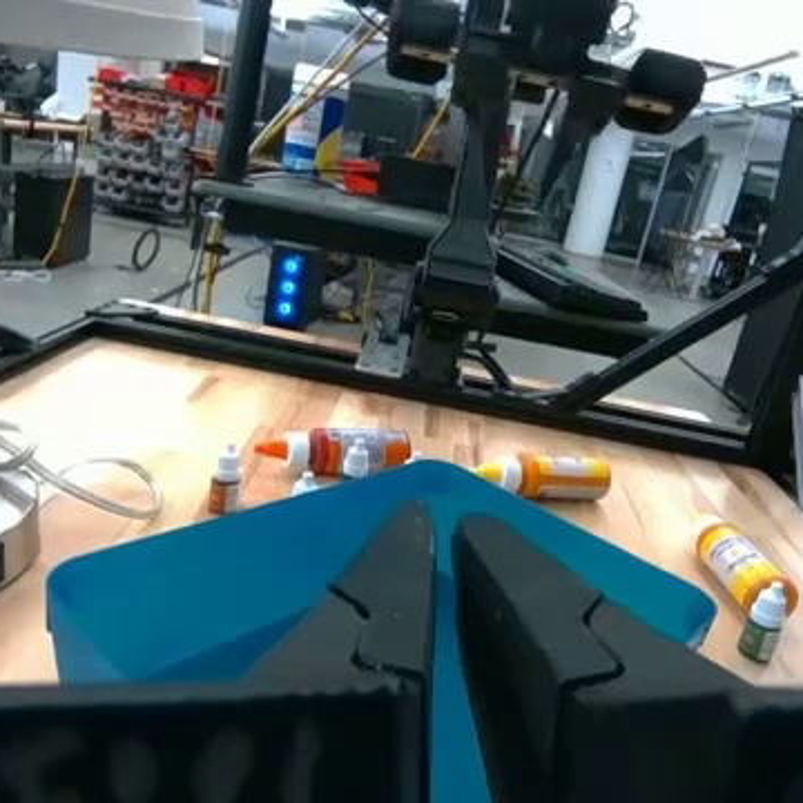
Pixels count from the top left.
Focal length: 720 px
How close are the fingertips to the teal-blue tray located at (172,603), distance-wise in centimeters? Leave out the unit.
25.9
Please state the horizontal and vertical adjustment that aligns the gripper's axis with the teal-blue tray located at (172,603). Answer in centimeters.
left by 10.9 and down by 14.3
